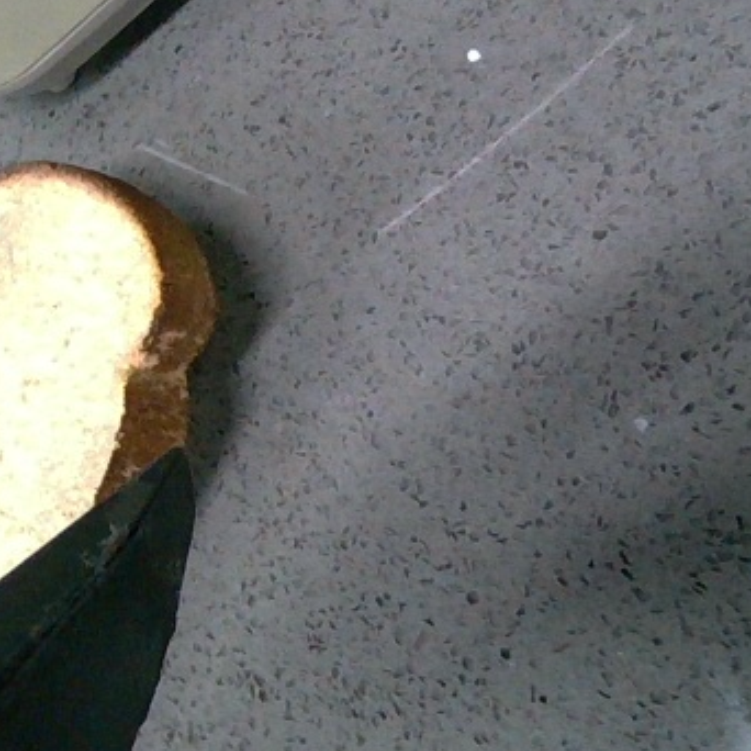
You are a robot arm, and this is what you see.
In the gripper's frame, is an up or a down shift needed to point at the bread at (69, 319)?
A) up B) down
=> B
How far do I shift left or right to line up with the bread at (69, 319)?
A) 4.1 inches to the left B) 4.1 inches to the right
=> A
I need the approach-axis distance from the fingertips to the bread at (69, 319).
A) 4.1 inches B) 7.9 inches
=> A
